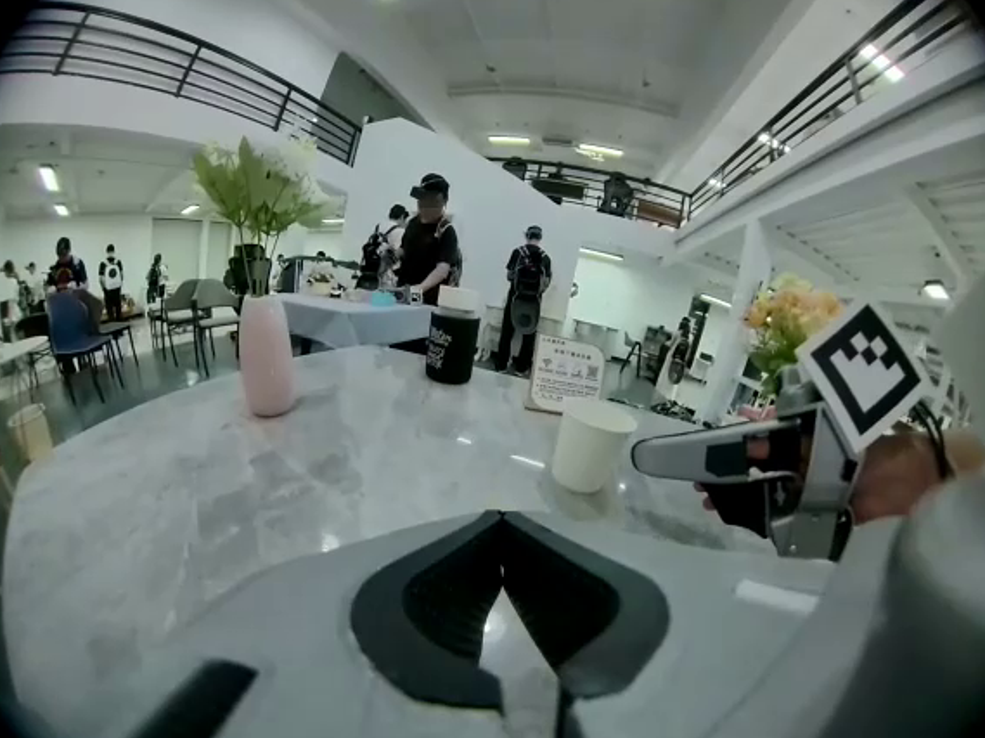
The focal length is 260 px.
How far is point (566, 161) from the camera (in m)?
4.266
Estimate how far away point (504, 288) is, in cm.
319.5
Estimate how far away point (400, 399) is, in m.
0.345
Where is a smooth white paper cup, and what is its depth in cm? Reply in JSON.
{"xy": [594, 432], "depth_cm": 20.8}
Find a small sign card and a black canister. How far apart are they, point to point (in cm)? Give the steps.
Small sign card: at (566, 369), depth: about 39.8 cm
Black canister: at (452, 342), depth: about 40.6 cm
Offset across the image: about 18.4 cm
Depth offset = 40.6 - 39.8 = 0.8 cm
Straight-line distance = sqrt(offset across the image^2 + depth offset^2) = sqrt(18.4^2 + 0.8^2) = 18.4 cm
